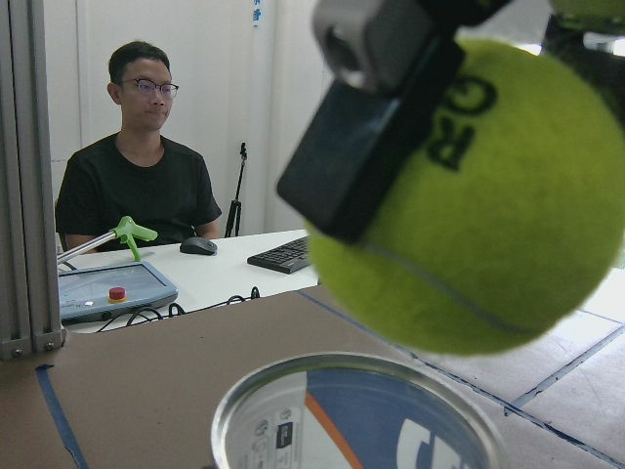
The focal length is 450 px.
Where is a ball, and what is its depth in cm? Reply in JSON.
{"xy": [493, 234], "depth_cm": 9.9}
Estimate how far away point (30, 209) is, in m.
0.483
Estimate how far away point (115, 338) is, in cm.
58.5
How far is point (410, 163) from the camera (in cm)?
10.3
